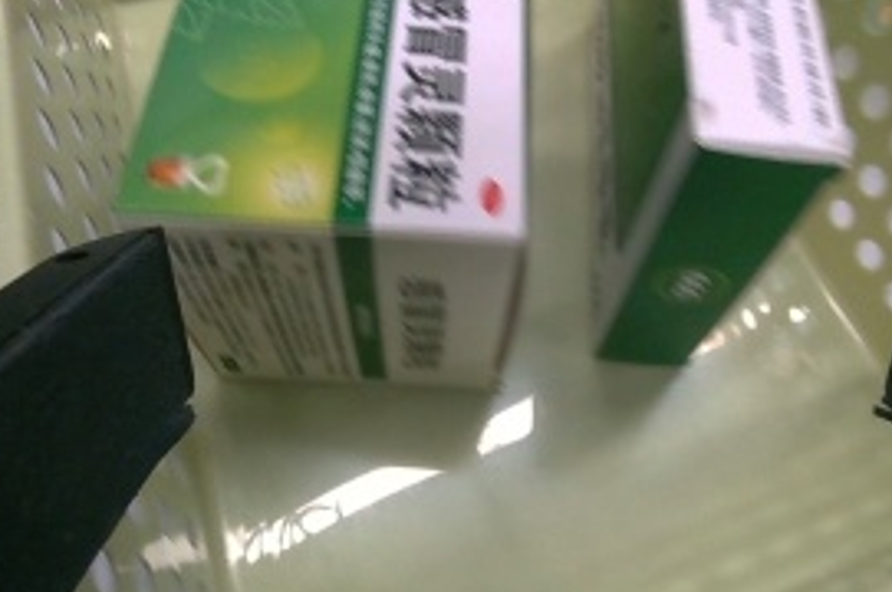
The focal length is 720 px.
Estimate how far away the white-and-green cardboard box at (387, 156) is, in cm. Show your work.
Physical span ≈ 7.4 cm
Endpoints: (134, 152), (525, 159)
Span in the image = √((525 - 134)² + (159 - 152)²) = 391 px
Depth = focal length · physical span / span in the image = 720 · 7.4 / 391 = 13.6 cm
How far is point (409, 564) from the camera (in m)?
0.176
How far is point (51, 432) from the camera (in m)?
0.062
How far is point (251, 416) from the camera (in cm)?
18.9
